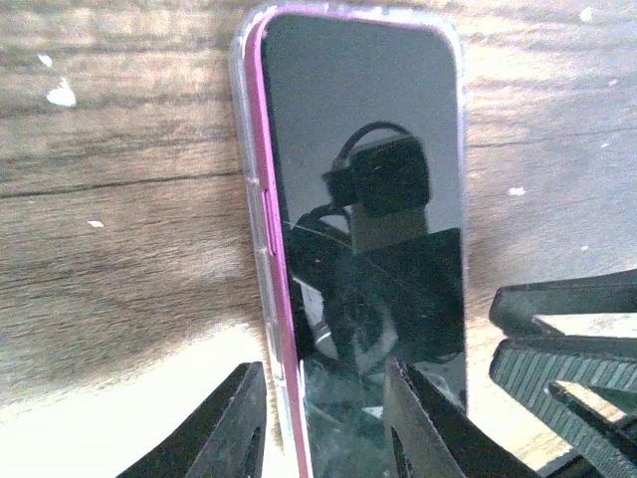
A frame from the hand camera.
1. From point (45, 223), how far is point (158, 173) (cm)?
2.9 centimetres
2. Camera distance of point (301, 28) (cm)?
9.8 centimetres
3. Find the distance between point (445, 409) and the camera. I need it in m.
0.066 metres
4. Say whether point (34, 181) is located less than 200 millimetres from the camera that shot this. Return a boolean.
true
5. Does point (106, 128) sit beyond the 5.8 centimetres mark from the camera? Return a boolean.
true
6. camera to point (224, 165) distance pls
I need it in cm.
10.8 centimetres
